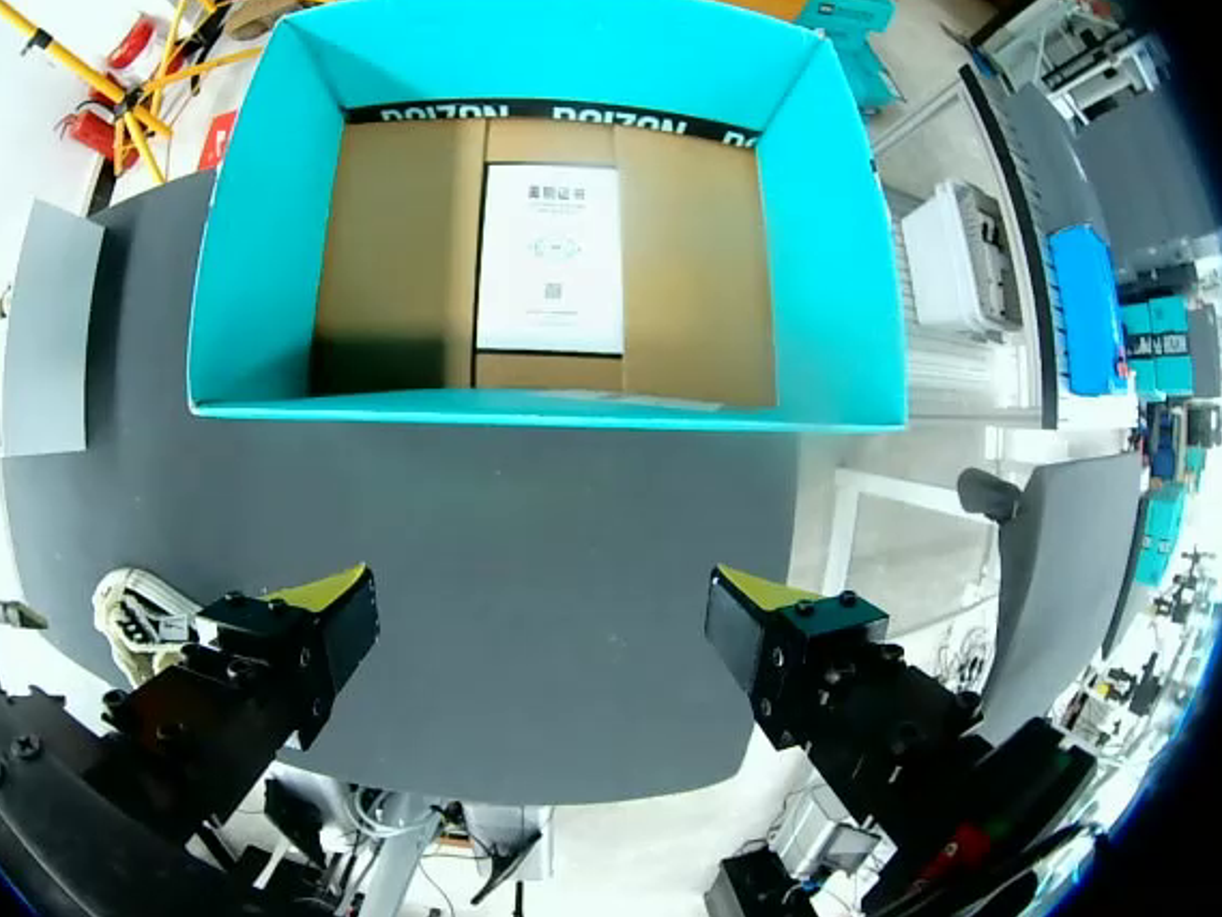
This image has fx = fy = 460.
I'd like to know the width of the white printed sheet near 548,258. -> 11.5 centimeters
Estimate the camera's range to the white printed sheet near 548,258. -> 34.9 centimeters
